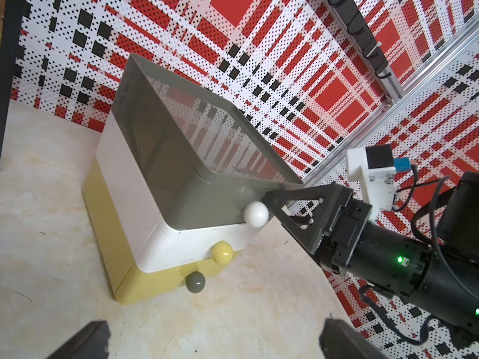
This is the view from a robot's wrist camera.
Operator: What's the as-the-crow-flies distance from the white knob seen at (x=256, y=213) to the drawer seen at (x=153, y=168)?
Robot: Measured point to point, the white knob and the drawer are 11.9 centimetres apart.
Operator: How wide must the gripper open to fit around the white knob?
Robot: Measured across, the white knob comes to 2.8 centimetres.
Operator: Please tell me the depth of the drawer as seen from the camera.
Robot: In camera coordinates, the drawer has a depth of 23.7 centimetres.
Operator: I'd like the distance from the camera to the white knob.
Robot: The white knob lies at roughly 25.9 centimetres from the camera.
